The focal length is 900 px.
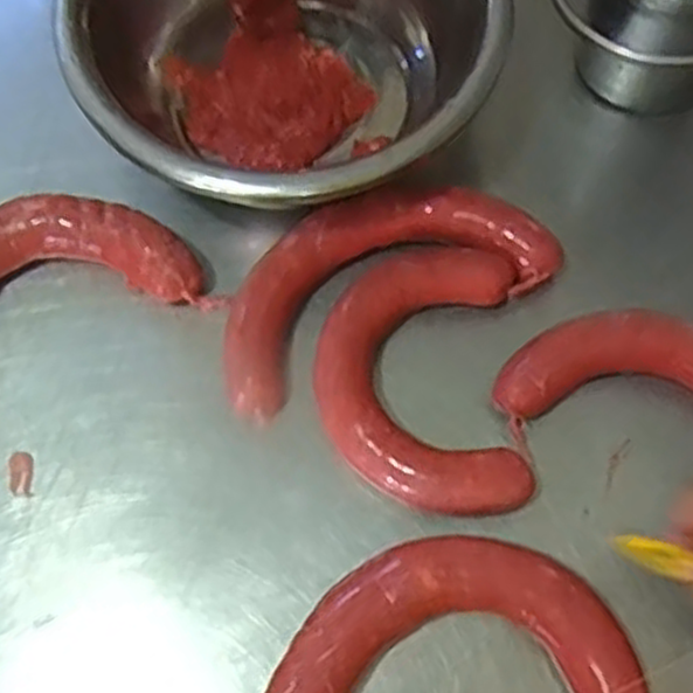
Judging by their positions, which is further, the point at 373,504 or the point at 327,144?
the point at 327,144

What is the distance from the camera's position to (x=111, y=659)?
55.1 centimetres

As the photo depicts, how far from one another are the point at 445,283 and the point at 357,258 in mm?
67

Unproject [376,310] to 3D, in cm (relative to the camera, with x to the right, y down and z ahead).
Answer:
(1.9, -2.3, 56.4)

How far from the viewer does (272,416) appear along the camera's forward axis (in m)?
0.58

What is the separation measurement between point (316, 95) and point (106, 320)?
0.22 meters

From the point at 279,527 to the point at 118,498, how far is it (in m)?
0.10

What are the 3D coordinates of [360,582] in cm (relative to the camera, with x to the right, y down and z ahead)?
(0.8, 13.6, 51.9)

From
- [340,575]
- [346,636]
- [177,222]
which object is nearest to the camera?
[346,636]

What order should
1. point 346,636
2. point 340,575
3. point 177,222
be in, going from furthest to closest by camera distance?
1. point 177,222
2. point 340,575
3. point 346,636

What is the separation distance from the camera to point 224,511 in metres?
0.57

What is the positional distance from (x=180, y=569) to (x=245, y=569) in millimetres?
41

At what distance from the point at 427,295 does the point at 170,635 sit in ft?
0.87

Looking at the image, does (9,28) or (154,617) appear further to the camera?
(9,28)

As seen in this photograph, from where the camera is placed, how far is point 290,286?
58.9 cm

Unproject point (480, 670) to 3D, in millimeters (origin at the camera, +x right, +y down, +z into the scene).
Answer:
(79, 189, 525)

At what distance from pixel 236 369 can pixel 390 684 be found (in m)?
0.21

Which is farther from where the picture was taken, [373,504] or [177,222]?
[177,222]

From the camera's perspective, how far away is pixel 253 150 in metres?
0.64

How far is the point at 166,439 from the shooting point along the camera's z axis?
1.915 ft

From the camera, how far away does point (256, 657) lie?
550 millimetres

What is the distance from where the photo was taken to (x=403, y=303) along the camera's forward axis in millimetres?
567

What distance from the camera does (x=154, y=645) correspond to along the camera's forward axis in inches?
21.80
